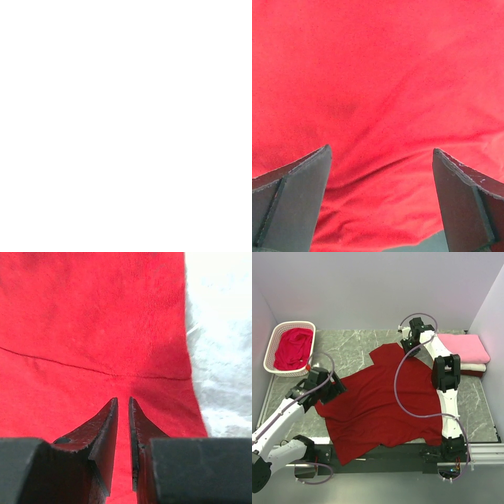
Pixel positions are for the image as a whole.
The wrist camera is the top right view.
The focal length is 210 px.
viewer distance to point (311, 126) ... 245 mm.
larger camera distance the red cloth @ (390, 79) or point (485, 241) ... The red cloth @ (390, 79).
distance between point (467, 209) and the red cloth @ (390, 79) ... 217 mm.
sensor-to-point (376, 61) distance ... 259 mm.
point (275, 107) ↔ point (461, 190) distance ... 206 mm.
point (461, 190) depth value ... 87 mm.
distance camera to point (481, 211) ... 67 mm.
